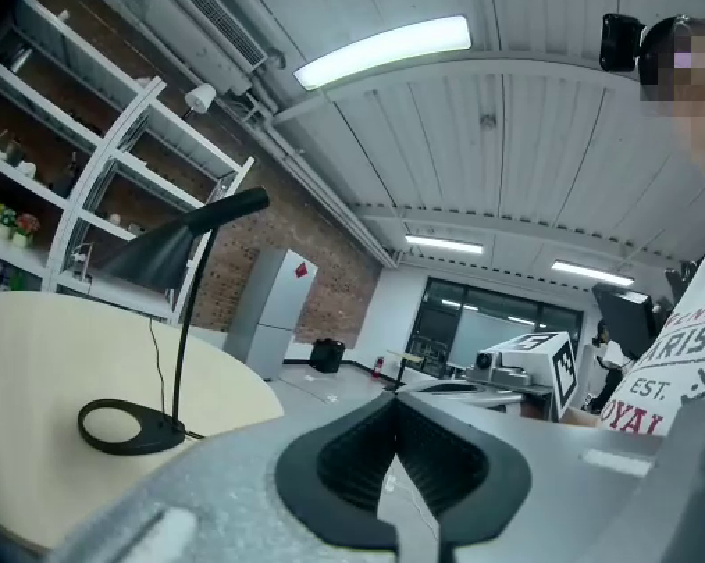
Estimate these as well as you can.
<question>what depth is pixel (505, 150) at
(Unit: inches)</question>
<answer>51.6 in</answer>
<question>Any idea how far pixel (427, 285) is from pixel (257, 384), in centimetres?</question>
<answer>409.8 cm</answer>
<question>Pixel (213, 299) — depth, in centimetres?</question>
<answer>212.1 cm</answer>
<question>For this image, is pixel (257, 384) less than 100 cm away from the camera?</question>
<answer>yes</answer>
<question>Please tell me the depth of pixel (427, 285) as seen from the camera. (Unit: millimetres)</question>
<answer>4289 mm</answer>
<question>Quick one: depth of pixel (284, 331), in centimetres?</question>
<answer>226.8 cm</answer>
